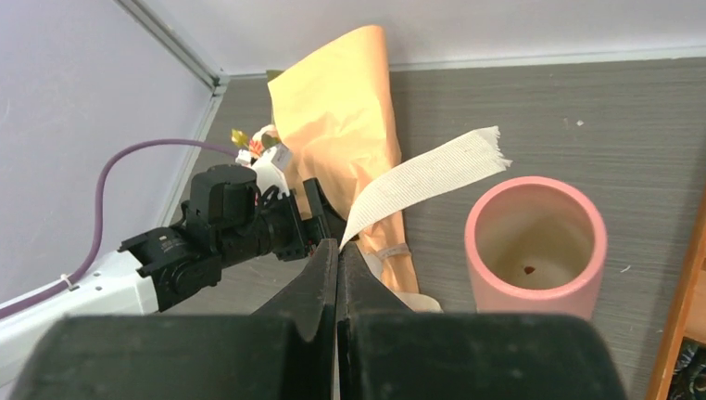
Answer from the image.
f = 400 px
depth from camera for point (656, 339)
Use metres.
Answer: 0.441m.
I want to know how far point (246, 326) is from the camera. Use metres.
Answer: 0.033m.
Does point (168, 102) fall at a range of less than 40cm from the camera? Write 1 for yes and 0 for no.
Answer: 0
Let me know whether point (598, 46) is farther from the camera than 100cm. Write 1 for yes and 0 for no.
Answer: 0
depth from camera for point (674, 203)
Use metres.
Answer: 0.486m.
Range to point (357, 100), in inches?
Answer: 23.2in.
